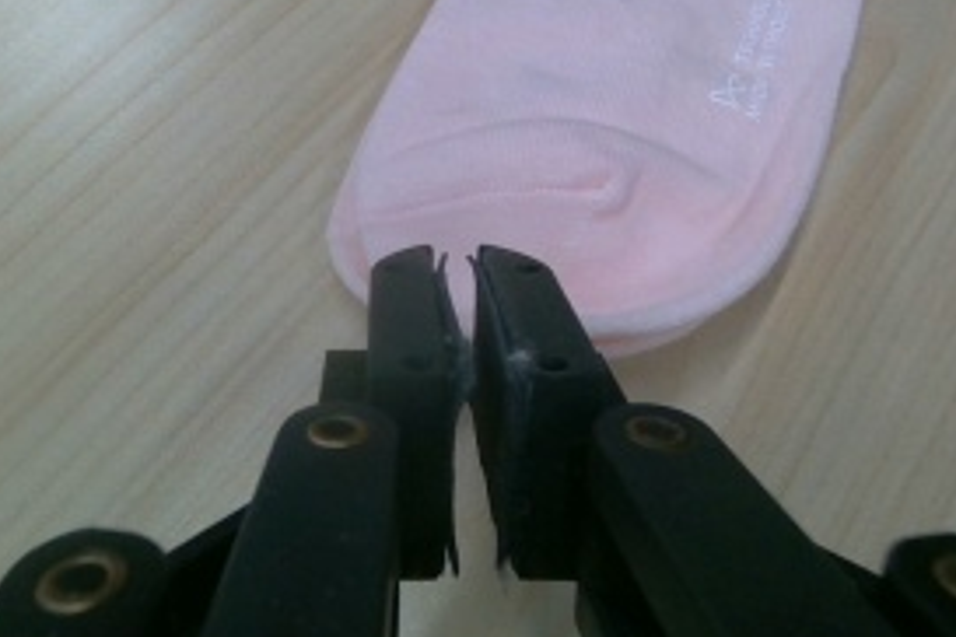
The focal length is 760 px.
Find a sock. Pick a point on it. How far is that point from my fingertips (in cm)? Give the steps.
Where the fingertips would meet: pixel (446, 313), depth ≈ 11.4 cm
Sock: pixel (597, 138), depth ≈ 13.7 cm
Ahead = object depth - fingertip depth = 13.7 - 11.4 = 2.3 cm
Right of the fingertips ≈ 2.9 cm
Down from the fingertips ≈ -3.0 cm
Distance = √(ahead² + right² + down²) = √(2.3² + 2.9² + (-3.0)²) = 4.8 cm
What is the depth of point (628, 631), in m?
0.07
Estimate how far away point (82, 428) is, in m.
0.14
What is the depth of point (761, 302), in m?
0.13
